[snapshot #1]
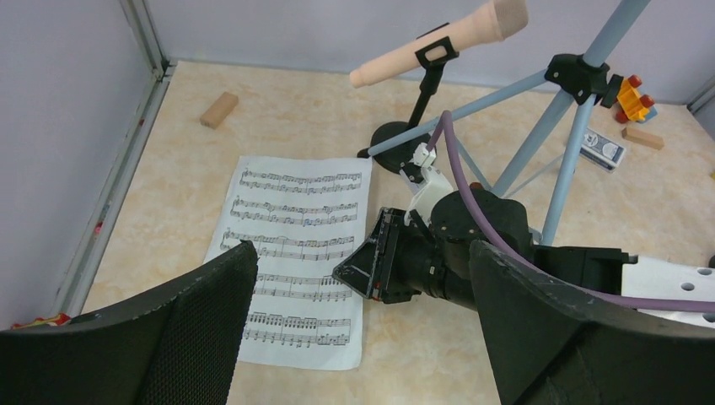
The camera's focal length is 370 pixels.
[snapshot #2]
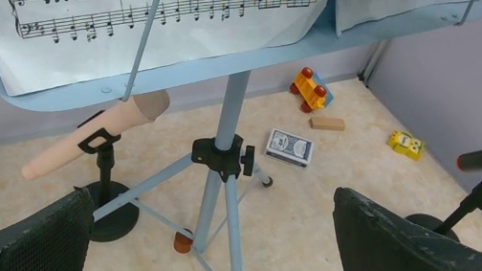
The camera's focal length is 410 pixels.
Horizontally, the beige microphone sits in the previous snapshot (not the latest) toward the right.
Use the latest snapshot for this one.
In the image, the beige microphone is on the left.
